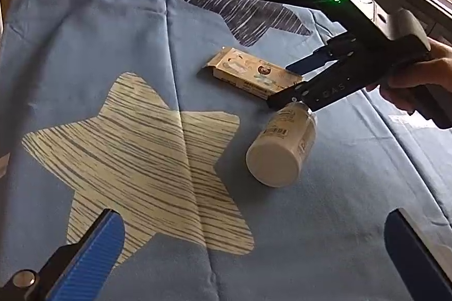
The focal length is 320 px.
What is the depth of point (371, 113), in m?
0.410
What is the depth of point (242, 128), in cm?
32.1
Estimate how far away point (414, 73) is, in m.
0.263
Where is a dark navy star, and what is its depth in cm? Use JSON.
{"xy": [251, 18], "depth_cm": 49.6}
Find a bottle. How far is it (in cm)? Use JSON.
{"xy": [282, 147], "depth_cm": 24.3}
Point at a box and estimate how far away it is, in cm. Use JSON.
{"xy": [251, 70], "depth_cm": 37.5}
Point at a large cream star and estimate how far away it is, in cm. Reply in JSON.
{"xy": [153, 163], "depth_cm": 26.0}
